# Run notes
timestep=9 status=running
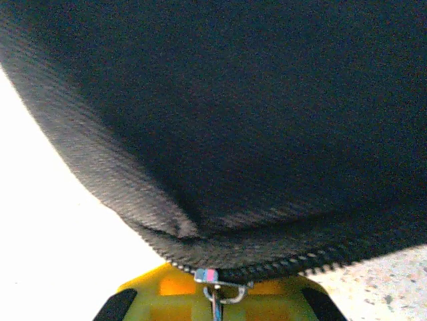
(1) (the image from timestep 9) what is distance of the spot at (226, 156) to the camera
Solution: ~93mm
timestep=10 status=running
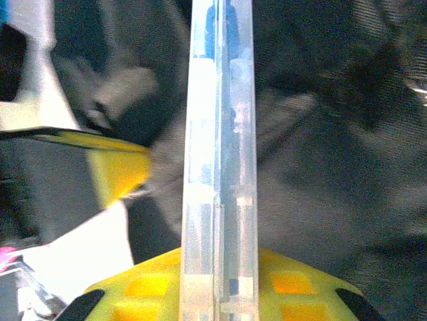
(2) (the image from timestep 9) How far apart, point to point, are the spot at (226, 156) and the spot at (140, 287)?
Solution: ~50mm
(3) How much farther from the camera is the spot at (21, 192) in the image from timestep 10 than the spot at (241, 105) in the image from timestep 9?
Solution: 40mm
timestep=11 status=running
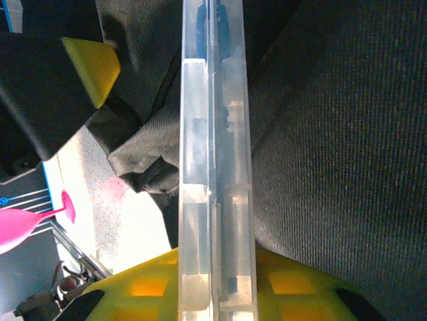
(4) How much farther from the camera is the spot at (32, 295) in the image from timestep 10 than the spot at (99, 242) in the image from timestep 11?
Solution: 152mm
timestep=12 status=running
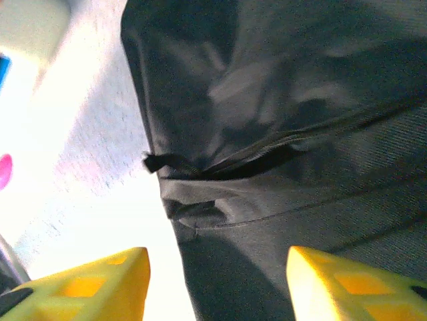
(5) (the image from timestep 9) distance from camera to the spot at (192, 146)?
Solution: ~95mm
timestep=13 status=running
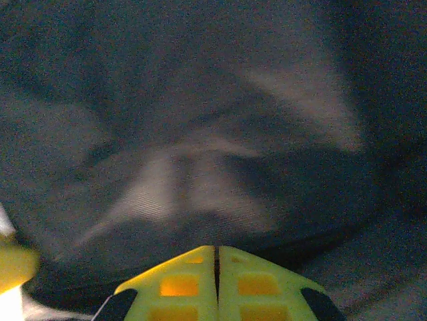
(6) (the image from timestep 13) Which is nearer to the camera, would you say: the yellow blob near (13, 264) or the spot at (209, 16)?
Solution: the spot at (209, 16)
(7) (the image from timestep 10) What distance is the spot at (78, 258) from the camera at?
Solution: ~457mm
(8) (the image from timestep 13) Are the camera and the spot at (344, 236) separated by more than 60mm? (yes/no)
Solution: yes
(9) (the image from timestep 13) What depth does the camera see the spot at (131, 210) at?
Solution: ~130mm
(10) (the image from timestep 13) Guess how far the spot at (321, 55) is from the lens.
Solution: ~98mm
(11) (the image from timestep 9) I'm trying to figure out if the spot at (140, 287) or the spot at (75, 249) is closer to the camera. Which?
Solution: the spot at (140, 287)
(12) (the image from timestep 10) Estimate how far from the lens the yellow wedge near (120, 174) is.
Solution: ~152mm
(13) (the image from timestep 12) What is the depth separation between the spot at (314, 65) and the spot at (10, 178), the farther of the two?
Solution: ~310mm
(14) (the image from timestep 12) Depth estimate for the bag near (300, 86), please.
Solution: ~147mm
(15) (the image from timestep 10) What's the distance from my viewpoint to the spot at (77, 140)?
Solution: ~172mm
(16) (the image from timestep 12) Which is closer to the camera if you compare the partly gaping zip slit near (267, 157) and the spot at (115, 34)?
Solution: the partly gaping zip slit near (267, 157)
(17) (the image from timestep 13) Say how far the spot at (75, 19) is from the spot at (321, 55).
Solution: ~133mm
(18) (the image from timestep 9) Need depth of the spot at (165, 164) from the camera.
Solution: ~92mm
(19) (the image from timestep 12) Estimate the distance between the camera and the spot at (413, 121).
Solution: ~117mm
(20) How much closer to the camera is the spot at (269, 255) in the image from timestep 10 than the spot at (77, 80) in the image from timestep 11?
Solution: 52mm
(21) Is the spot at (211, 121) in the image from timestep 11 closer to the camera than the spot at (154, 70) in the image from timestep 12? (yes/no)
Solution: yes
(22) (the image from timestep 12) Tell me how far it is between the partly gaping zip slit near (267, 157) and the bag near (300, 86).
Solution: ~44mm
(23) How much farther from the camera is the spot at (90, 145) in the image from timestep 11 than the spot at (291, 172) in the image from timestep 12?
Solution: 247mm
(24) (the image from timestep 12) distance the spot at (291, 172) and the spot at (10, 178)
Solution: ~504mm
